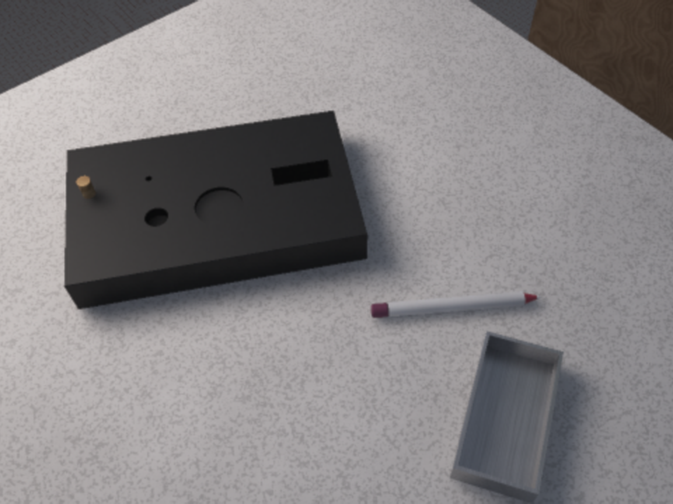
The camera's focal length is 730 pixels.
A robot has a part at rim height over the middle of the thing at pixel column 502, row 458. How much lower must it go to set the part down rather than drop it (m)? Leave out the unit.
0.013
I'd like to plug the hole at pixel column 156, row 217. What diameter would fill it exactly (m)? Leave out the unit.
0.014
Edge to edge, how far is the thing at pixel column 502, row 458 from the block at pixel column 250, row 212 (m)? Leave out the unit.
0.085
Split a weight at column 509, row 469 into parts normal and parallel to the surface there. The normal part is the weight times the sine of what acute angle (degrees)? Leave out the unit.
90
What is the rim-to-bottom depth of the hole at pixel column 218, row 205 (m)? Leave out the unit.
0.003
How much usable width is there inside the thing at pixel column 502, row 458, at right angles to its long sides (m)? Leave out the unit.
0.037
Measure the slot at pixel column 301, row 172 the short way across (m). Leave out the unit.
0.014
